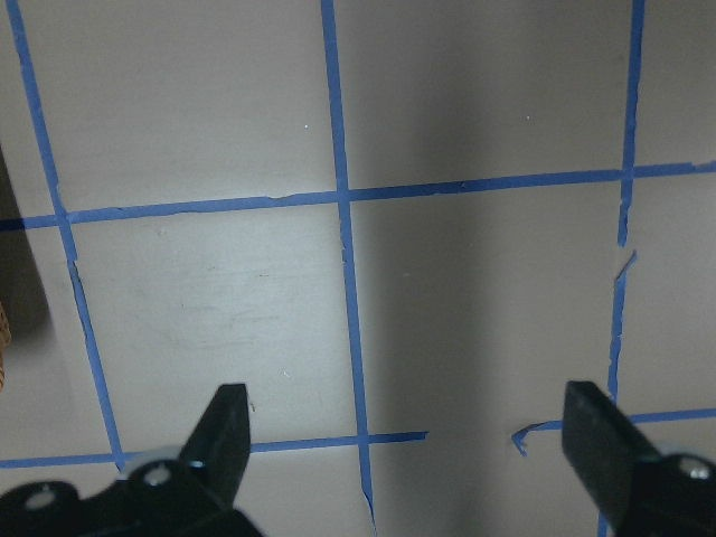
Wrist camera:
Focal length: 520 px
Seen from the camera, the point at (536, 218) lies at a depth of 439 millimetres.
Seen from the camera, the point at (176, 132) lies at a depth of 418 millimetres.
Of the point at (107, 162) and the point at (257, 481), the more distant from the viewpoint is the point at (257, 481).
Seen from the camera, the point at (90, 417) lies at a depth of 474 millimetres.
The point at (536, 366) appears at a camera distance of 468 millimetres.
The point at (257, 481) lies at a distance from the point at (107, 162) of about 315 millimetres.
